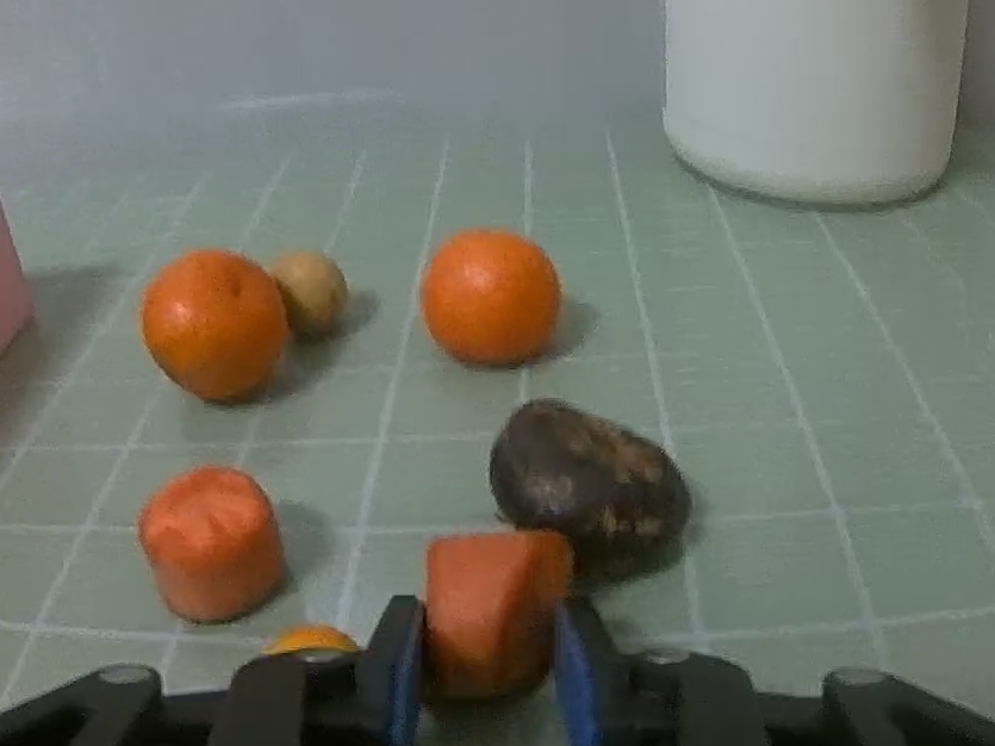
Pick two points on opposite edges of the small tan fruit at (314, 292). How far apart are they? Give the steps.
Actual size ~ 2.7 cm
Edge pixels: (296, 251), (332, 333)
Size in pixels = sqrt((332 - 296)**2 + (333 - 251)**2) = 90 px
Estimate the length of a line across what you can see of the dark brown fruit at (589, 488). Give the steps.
Actual size ~ 4.3 cm
Edge pixels: (504, 423), (671, 551)
Size in pixels = sqrt((671 - 504)**2 + (551 - 423)**2) = 210 px
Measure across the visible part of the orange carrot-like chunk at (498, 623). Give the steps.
Actual size ~ 2.7 cm
Edge pixels: (498, 532), (498, 697)
Size in pixels = 697 - 532 = 165 px
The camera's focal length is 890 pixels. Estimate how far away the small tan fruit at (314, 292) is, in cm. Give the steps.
Depth = focal length * actual size / size in pixels = 890 * 2.7 / 90 = 26.7 cm
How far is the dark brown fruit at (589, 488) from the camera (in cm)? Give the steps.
Depth = focal length * actual size / size in pixels = 890 * 4.3 / 210 = 18.2 cm
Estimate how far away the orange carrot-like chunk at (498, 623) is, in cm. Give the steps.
Depth = focal length * actual size / size in pixels = 890 * 2.7 / 165 = 14.6 cm
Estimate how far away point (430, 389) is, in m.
0.244
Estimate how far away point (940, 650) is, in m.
0.158
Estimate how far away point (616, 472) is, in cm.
17.4
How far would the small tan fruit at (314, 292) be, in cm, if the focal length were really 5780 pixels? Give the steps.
Depth = focal length * actual size / size in pixels = 5780 * 2.7 / 90 = 173.4 cm
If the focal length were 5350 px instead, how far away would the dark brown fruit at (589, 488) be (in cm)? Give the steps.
Depth = focal length * actual size / size in pixels = 5350 * 4.3 / 210 = 109.5 cm
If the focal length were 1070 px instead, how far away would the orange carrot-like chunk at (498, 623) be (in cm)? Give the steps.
Depth = focal length * actual size / size in pixels = 1070 * 2.7 / 165 = 17.5 cm
